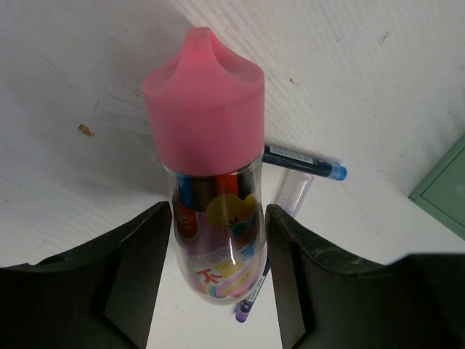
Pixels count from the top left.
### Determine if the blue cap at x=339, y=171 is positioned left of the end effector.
no

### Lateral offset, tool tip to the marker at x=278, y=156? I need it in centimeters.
right 3.3 centimeters

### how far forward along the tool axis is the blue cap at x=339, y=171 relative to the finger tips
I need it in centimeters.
3.2 centimeters

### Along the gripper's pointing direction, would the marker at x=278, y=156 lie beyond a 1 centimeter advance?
yes

